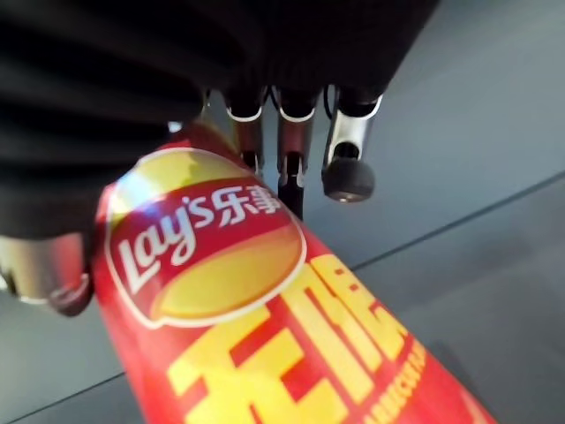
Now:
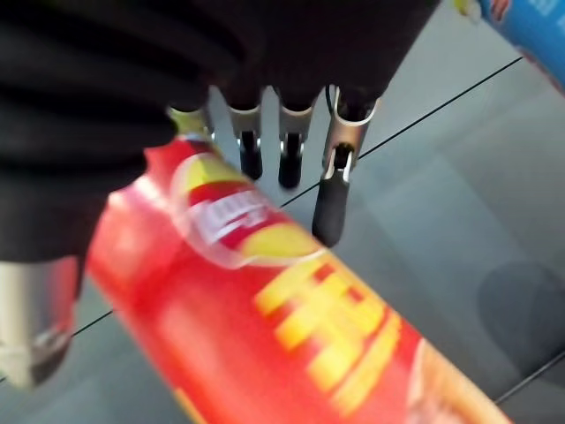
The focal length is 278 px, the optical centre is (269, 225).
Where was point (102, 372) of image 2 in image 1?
hidden
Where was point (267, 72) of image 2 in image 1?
on the gripper
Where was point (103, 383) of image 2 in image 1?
hidden
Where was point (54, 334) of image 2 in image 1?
on the gripper
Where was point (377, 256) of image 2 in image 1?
[532, 339]
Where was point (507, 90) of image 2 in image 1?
out of view
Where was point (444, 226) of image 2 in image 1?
out of view
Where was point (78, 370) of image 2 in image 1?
hidden
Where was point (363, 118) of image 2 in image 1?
on the gripper
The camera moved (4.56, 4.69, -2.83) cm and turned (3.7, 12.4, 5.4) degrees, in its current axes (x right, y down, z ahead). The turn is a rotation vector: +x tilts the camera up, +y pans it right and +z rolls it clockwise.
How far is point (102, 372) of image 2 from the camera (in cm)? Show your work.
Match in image 1: hidden, so can't triangulate
Estimated depth ≈ 24.7 cm
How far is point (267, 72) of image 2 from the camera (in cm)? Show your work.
Match in image 1: it moves with the camera, so can't triangulate
Estimated depth ≈ 7.2 cm
